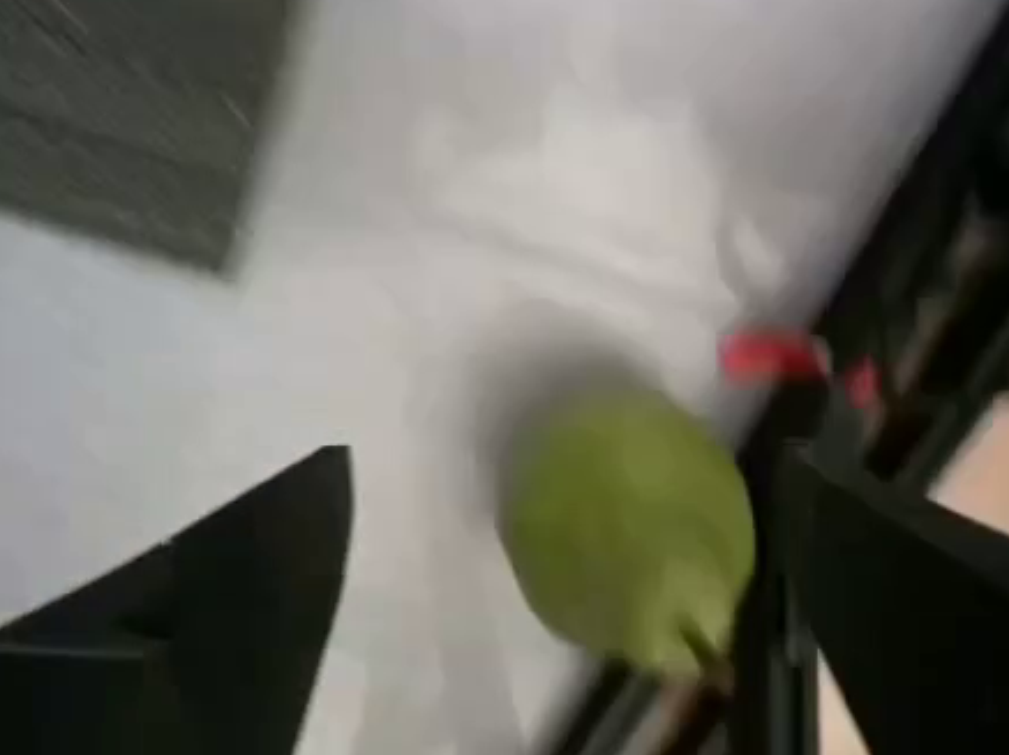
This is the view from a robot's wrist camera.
### how wide the green round fruit is?
Approx. 6.9 centimeters

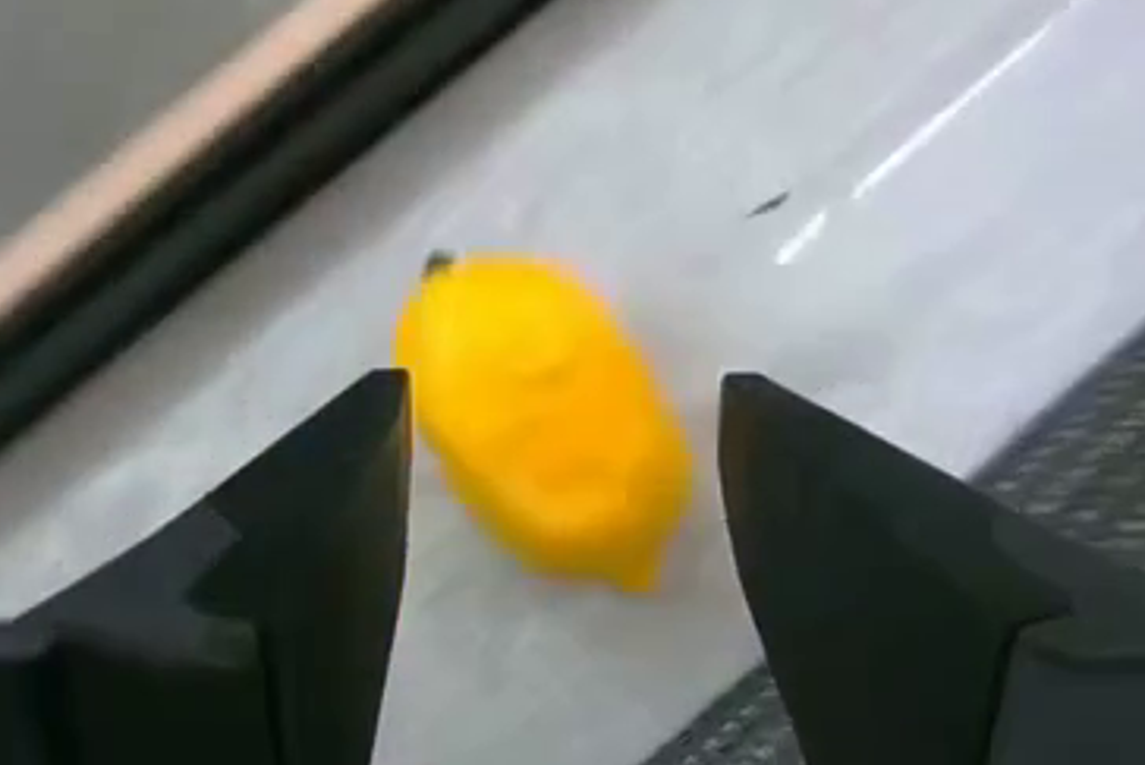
### how wide the lemon is?
Approx. 4.3 centimeters

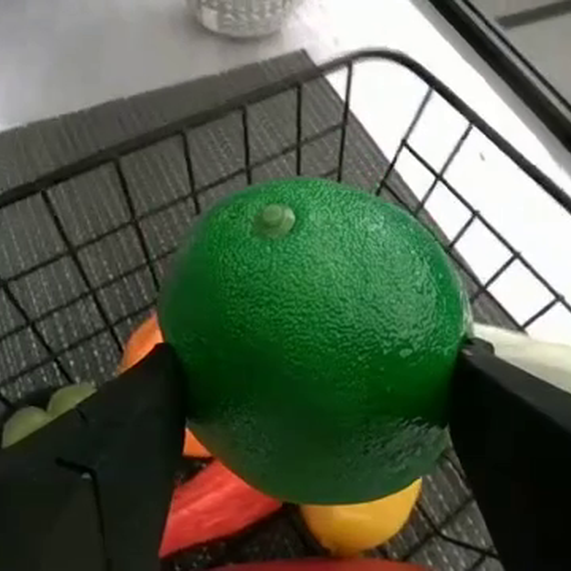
### how wide the fruit at [316, 314] is?
Approx. 5.6 centimeters

